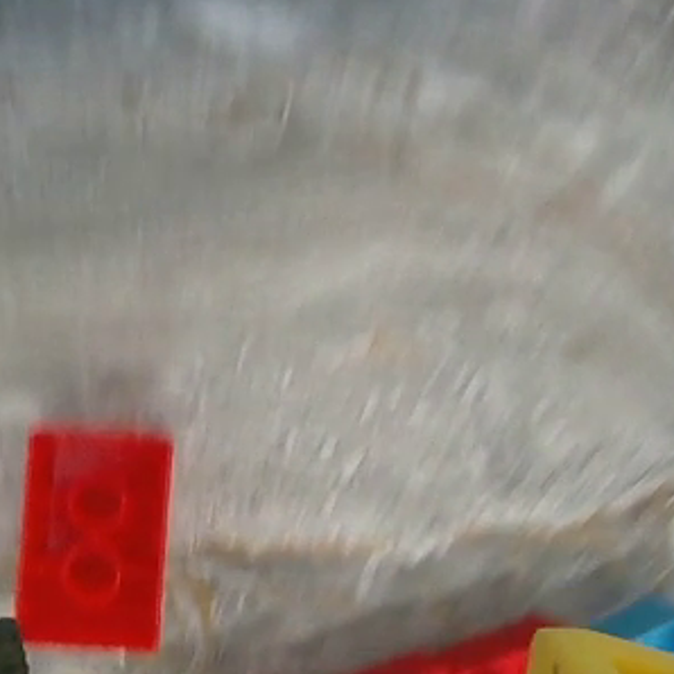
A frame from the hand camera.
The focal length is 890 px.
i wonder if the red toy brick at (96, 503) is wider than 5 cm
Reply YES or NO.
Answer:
NO
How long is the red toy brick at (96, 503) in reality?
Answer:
4.7 cm
